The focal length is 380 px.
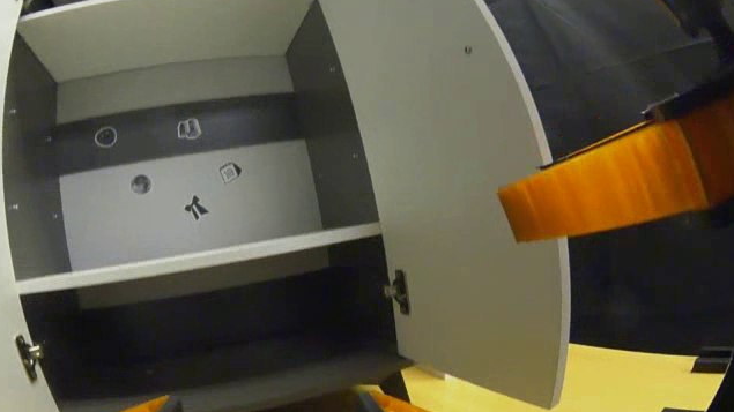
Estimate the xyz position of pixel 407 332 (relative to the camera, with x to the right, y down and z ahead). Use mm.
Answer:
(58, 179, 444)

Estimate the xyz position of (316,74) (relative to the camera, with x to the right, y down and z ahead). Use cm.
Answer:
(-7.6, -26.0, 60.2)

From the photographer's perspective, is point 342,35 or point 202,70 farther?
point 202,70

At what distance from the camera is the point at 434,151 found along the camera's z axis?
35.9 centimetres

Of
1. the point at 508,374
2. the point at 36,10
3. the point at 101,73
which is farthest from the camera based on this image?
the point at 101,73

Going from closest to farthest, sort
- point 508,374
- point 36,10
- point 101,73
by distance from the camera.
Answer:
point 508,374 < point 36,10 < point 101,73

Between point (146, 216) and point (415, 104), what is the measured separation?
507mm

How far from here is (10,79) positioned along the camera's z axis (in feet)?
1.015

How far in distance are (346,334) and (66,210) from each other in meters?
0.577

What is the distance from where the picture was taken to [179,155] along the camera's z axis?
2.007ft

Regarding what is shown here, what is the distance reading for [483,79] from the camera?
28.0 centimetres

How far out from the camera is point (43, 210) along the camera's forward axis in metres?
0.414

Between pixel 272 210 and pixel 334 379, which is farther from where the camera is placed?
pixel 272 210

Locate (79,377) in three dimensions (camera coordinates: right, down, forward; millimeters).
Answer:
(-399, 289, 358)

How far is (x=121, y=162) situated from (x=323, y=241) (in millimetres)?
438

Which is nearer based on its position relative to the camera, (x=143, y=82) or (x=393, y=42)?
(x=393, y=42)

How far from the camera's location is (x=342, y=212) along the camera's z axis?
2.050ft

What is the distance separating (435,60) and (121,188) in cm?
56.9

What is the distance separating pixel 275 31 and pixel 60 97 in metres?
0.460

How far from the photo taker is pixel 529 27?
953mm

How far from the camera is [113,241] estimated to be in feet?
1.775

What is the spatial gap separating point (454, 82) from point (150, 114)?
56.6 cm

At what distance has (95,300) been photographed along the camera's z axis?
1.568ft
